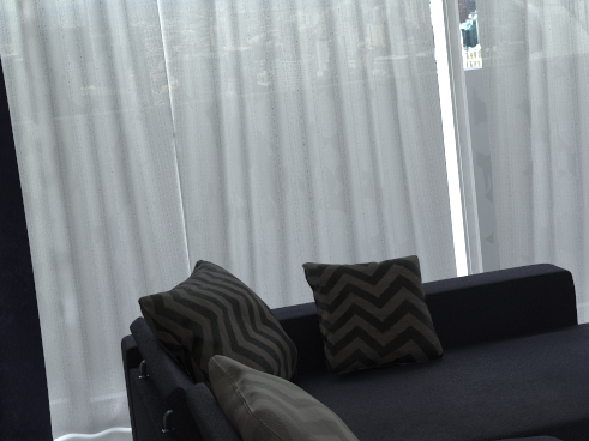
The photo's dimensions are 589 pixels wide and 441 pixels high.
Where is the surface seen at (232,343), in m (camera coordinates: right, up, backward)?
(-0.18, -0.36, -3.14)

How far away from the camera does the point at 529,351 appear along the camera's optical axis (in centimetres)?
355

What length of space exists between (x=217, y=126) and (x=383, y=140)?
715mm

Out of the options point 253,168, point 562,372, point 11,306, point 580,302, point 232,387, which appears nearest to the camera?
point 232,387

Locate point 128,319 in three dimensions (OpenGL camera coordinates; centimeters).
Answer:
(-64, -38, -415)

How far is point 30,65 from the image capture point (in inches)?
155

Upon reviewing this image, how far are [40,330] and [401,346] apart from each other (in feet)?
4.60

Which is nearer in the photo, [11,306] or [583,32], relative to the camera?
[11,306]

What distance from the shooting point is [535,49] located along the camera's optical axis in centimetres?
440

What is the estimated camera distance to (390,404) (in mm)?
3149

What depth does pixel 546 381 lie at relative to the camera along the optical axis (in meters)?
3.24

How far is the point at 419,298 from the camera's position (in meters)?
3.61

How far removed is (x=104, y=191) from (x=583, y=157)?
2.01 metres

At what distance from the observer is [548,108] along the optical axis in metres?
4.42

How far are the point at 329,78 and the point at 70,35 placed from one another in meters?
1.02

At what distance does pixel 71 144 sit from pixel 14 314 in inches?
26.3

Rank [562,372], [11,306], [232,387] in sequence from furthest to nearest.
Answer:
[11,306]
[562,372]
[232,387]

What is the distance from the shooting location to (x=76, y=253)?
158 inches

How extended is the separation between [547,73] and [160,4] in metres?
1.63

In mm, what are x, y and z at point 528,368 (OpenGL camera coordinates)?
(730, -460, -3354)

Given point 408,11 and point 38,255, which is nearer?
point 38,255

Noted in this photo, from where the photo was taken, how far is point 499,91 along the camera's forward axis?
4.40 m

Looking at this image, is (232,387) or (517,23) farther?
(517,23)
